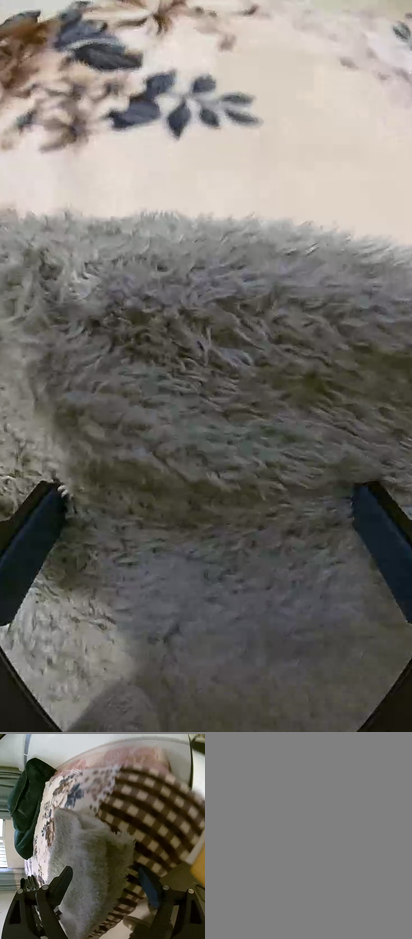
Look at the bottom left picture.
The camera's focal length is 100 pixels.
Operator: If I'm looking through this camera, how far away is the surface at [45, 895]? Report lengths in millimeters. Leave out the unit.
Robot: 60
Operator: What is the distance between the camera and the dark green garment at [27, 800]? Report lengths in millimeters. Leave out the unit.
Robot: 596
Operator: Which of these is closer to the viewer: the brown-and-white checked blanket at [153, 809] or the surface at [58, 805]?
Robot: brown-and-white checked blanket at [153, 809]
